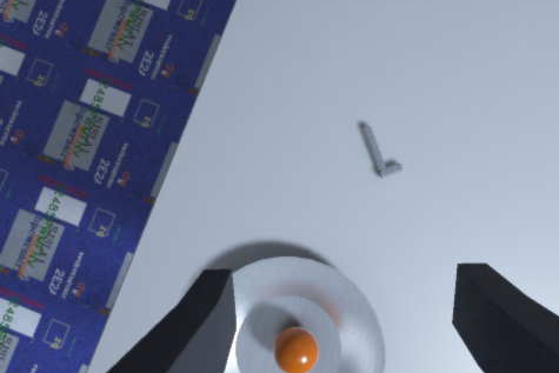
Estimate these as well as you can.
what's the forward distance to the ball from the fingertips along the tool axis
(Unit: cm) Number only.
16.0
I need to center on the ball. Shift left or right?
left
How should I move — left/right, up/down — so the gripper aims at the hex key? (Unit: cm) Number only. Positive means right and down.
[5.6, -0.1]
